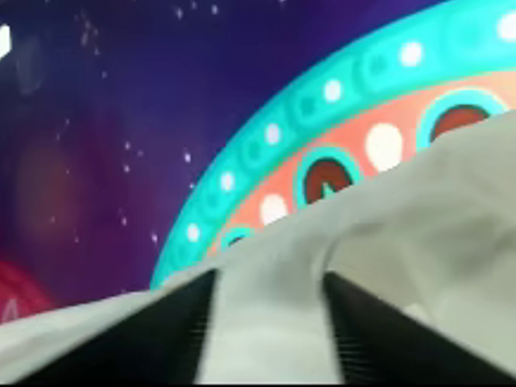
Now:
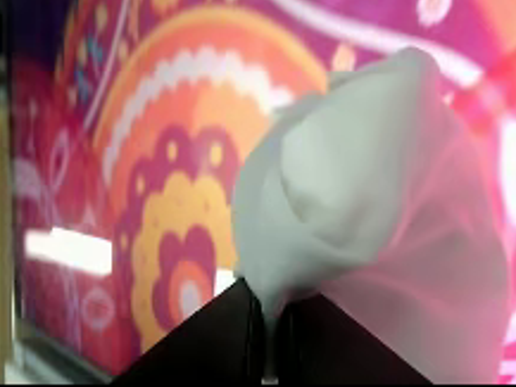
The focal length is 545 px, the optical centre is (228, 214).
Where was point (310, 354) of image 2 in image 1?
on the gripper
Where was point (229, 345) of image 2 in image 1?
on the gripper
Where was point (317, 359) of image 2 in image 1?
on the gripper
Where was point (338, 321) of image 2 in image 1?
on the gripper
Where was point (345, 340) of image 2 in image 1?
on the gripper
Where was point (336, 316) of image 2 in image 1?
on the gripper
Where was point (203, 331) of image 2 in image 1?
on the gripper
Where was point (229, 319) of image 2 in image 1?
on the gripper
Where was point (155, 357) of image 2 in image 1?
on the gripper
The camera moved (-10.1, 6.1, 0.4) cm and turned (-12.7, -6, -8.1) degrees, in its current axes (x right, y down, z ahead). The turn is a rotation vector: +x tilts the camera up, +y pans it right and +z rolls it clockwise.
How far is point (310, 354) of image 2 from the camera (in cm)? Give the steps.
In image 1: it moves with the camera, so can't triangulate
Estimated depth ≈ 12.1 cm
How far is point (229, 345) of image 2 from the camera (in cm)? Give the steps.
In image 1: it moves with the camera, so can't triangulate
Estimated depth ≈ 12.1 cm
